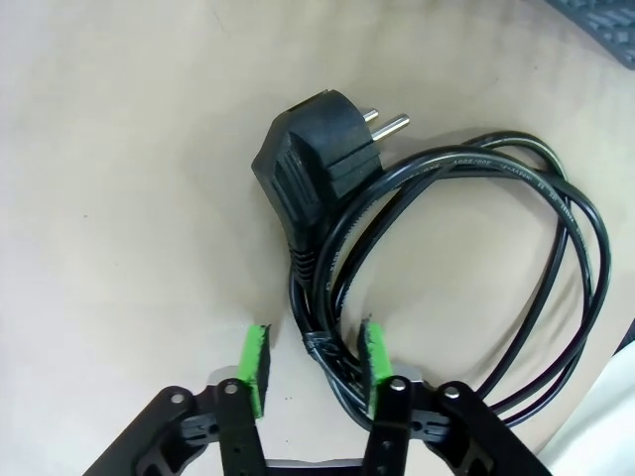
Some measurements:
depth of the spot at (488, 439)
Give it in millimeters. about 75 millimeters
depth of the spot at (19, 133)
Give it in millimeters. about 124 millimeters
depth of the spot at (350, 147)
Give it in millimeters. about 104 millimeters
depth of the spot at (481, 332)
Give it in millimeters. about 172 millimeters
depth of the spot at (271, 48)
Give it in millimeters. about 123 millimeters
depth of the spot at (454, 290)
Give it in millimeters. about 162 millimeters
